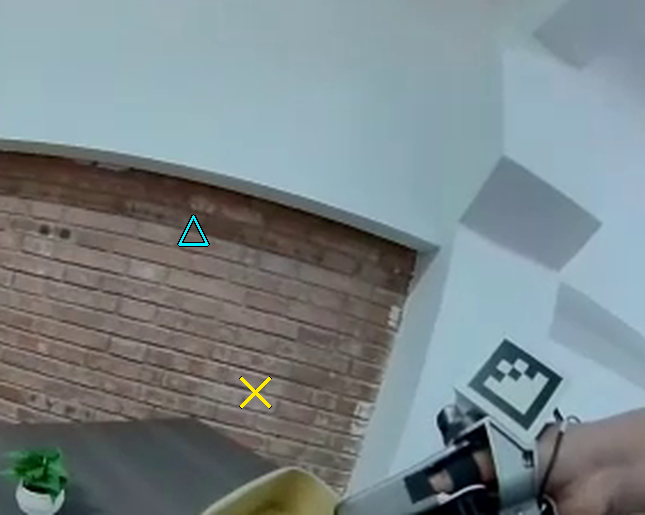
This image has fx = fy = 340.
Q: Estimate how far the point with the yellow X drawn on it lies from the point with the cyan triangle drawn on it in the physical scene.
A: Approximately 515 millimetres
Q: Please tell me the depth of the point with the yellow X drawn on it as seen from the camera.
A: Approximately 941 millimetres
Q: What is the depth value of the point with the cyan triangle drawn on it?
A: Approximately 973 millimetres
